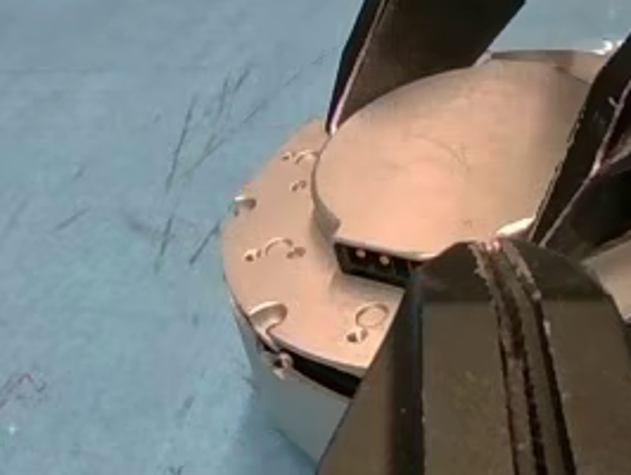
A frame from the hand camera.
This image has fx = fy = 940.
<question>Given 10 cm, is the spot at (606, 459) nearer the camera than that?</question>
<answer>Yep.</answer>
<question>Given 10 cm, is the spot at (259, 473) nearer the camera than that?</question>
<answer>Nope.</answer>
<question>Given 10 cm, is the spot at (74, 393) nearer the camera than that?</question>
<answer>Nope.</answer>
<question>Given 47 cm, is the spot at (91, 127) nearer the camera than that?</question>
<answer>Yep.</answer>
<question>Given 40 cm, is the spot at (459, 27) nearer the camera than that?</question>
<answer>Yep.</answer>
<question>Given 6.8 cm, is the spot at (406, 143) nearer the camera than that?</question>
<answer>Nope.</answer>
